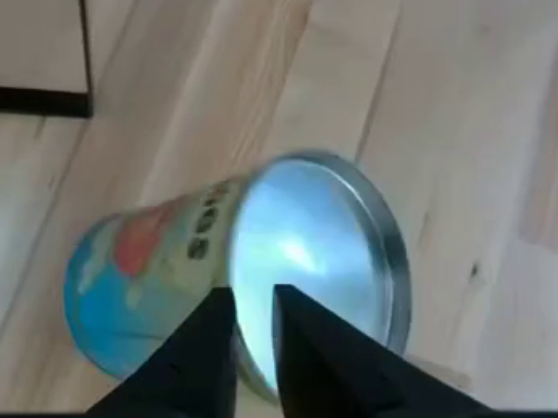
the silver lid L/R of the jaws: right
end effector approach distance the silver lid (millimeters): 18
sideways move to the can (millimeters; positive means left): -10
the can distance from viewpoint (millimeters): 121
